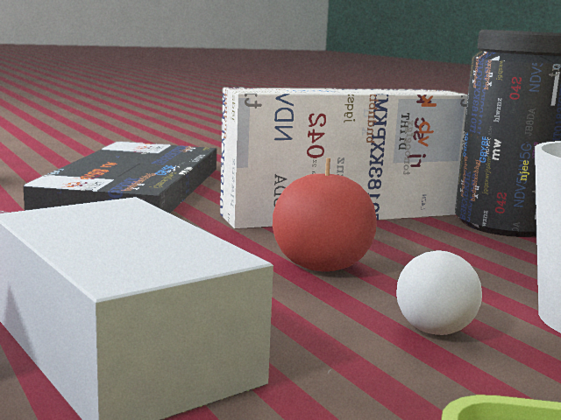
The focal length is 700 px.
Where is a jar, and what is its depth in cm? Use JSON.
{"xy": [507, 129], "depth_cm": 48.1}
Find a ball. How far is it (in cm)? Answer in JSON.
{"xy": [439, 292], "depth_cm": 31.6}
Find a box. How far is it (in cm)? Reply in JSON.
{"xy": [125, 176], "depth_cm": 53.9}
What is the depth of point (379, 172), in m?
0.519
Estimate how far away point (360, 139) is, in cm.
50.6
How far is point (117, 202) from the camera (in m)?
0.346
